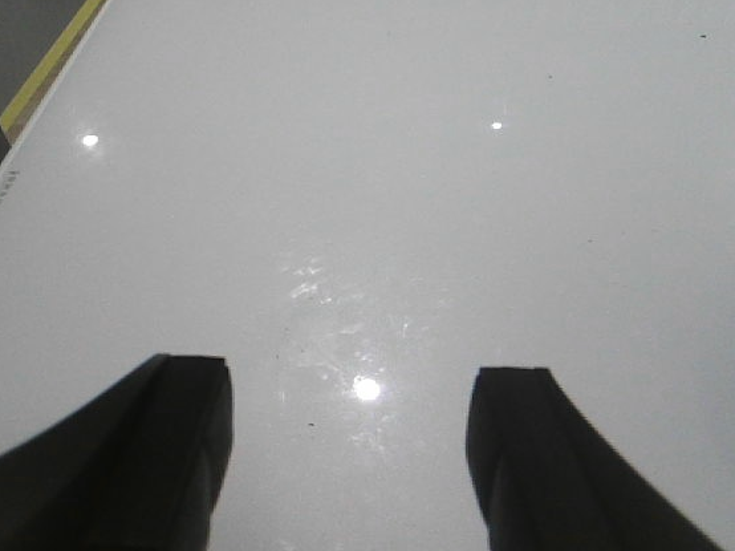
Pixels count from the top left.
What is the depth value of the spot at <73, 404>? (in millimeters) Format: JSON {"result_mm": 393}
Tell me the distance between the camera and the spot at <145, 270>. (in millimeters) Format: JSON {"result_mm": 461}
Give the depth of the spot at <386, 489> relative to the camera. (in millimeters) Format: JSON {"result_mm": 351}
Find the real distance, not the image one, between the spot at <386, 489> and the spot at <423, 1>. (in millimeters) Format: JSON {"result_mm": 534}
please estimate depth for the spot at <463, 268>
(in millimeters) Format: JSON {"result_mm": 448}
Depth to the spot at <579, 405>, please. (in millimeters) Format: JSON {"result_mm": 378}
Depth to the spot at <423, 1>, please. (in millimeters) Format: JSON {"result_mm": 694}
